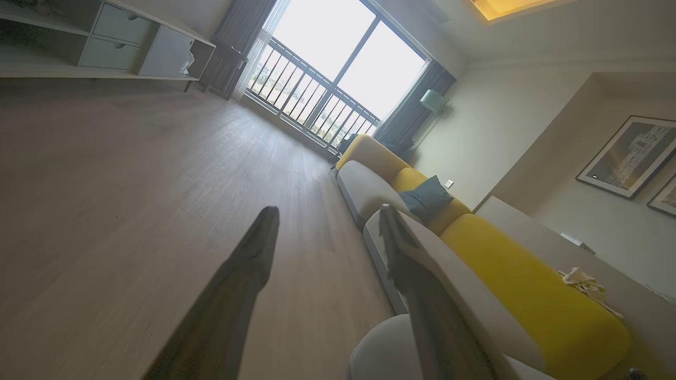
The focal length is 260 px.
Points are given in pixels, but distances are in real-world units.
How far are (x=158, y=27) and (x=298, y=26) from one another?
2.37 metres

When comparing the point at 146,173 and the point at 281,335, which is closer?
the point at 281,335

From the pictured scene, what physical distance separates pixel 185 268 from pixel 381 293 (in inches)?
39.40

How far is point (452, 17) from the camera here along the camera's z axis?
9.894 feet

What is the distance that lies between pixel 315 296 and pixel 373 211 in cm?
98.0

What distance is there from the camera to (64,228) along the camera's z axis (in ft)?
2.14

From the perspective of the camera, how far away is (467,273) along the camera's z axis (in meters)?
1.39

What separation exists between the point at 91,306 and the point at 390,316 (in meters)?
1.16

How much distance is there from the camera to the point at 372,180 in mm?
2267

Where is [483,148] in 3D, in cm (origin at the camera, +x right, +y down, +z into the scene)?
(145.8, -34.1, 255.1)

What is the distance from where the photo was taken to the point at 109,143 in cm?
105.1

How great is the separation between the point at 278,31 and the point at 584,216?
3.63m

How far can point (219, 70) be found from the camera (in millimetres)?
2797

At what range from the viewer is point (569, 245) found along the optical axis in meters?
1.49

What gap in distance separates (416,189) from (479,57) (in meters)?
2.21

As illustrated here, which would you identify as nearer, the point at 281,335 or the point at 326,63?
the point at 281,335

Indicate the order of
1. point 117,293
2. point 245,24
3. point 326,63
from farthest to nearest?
point 326,63
point 245,24
point 117,293

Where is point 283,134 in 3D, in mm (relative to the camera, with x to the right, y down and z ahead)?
(-658, -603, 3262)

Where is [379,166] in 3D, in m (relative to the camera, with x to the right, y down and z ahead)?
(0.492, -0.186, 2.955)

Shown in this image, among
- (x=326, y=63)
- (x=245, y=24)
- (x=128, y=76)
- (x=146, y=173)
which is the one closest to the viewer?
(x=146, y=173)

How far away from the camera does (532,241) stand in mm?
1674

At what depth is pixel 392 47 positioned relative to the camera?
3545mm

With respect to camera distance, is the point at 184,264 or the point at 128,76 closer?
the point at 184,264
